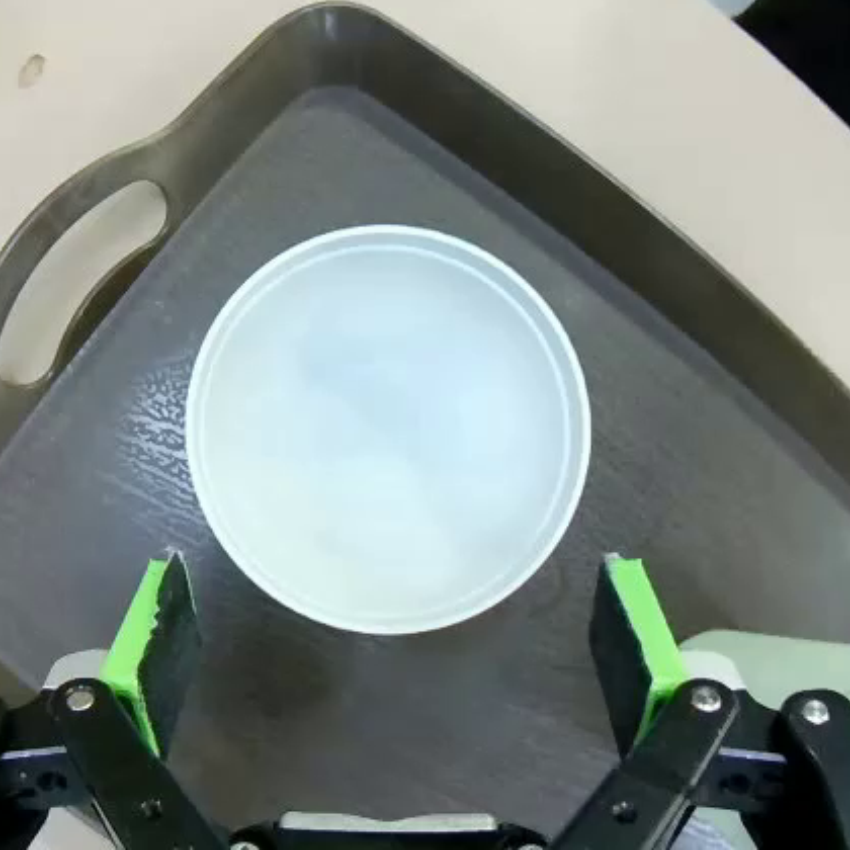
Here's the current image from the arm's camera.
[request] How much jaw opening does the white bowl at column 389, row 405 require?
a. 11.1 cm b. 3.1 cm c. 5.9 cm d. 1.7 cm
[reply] a
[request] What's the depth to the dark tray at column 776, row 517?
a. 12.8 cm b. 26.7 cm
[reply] b
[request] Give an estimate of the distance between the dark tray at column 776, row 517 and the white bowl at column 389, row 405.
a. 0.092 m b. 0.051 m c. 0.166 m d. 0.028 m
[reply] c
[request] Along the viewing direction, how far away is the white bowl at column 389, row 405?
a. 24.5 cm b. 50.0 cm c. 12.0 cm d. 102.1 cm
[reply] a
